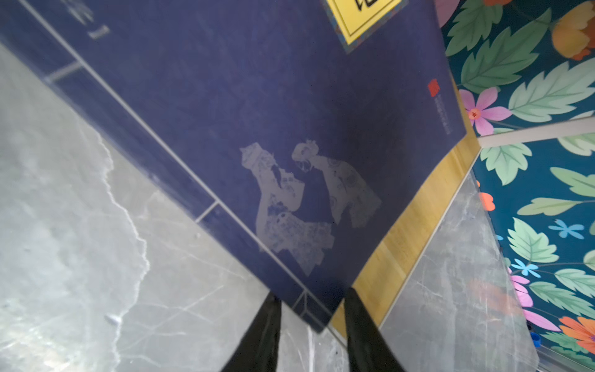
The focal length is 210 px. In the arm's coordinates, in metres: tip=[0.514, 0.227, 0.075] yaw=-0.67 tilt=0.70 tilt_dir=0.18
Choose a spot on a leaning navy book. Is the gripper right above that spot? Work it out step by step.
Leaning navy book: at (257, 129)
Where the gripper would land: (308, 299)
Error right in the picture ≈ -0.026 m
Error up in the picture ≈ 0.068 m
Picture right, in the arm's axes = (cos(yaw), sin(yaw)) = (cos(-0.67), sin(-0.67)) = (0.784, -0.621)
Picture up, in the arm's axes = (-sin(yaw), cos(yaw)) = (0.621, 0.784)
Move = error right · picture right + error up · picture up = -0.026 · (0.784, -0.621) + 0.068 · (0.621, 0.784) = (0.022, 0.069) m
New position = tip + move = (0.514, 0.227) + (0.022, 0.069) = (0.536, 0.296) m
Length of the move = √(0.022² + 0.069²) = 0.072 m
Lined up (within 0.02 m)? 0.072 ≥ 0.02, so no
